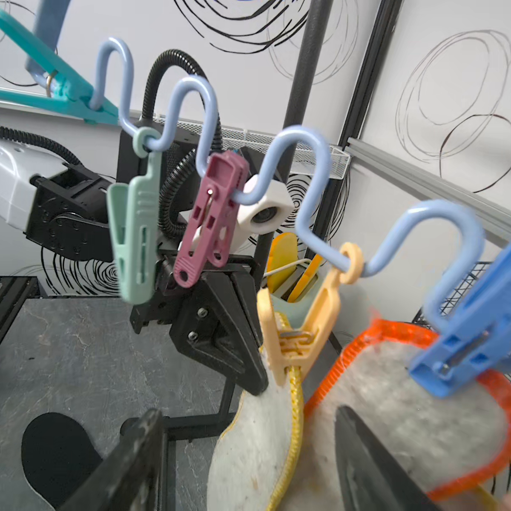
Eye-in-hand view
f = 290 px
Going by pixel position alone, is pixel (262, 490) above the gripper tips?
no

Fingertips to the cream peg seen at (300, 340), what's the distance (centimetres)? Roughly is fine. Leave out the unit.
4

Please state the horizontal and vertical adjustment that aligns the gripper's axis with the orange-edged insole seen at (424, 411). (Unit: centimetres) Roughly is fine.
6 to the right and 0 up

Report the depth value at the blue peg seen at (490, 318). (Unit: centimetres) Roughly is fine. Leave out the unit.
8

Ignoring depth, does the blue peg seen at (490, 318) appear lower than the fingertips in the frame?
no

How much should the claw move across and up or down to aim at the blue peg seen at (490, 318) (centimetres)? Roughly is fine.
7 to the right and 4 up

